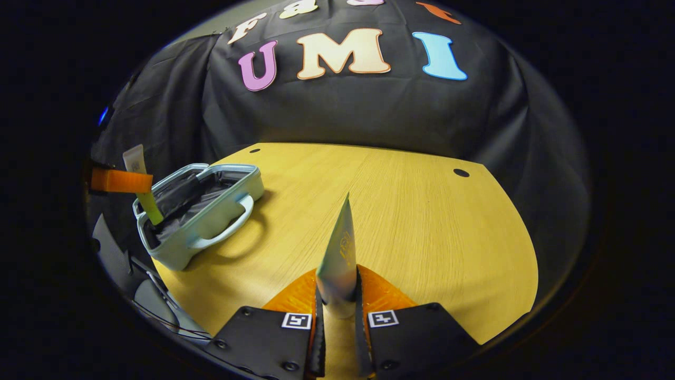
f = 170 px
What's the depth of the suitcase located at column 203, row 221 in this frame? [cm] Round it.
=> 23
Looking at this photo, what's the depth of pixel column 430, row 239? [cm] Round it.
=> 25
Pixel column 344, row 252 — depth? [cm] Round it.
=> 10
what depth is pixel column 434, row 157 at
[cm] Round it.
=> 57
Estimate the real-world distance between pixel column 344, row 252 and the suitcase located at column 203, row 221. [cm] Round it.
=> 28
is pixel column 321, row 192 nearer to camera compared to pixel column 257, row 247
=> Nope.
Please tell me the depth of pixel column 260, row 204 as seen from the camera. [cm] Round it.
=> 37
